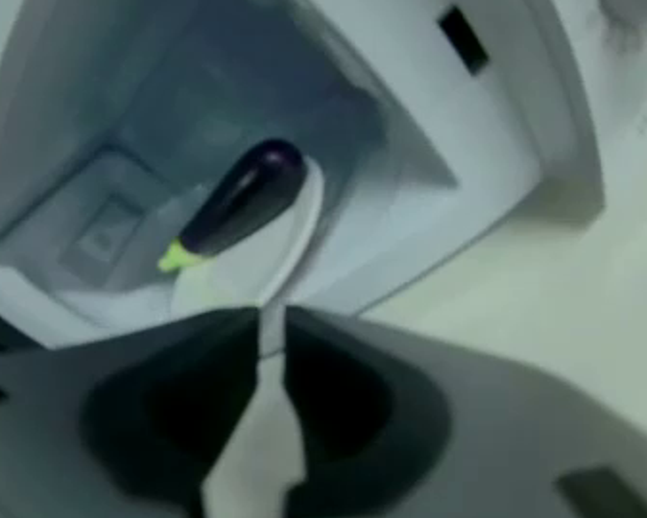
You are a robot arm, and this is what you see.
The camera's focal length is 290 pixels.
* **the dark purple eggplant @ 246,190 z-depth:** 0.170m.
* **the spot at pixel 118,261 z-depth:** 0.283m.
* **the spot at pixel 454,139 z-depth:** 0.102m.
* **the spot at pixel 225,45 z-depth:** 0.249m.
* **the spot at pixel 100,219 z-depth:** 0.278m.
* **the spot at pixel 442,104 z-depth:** 0.091m.
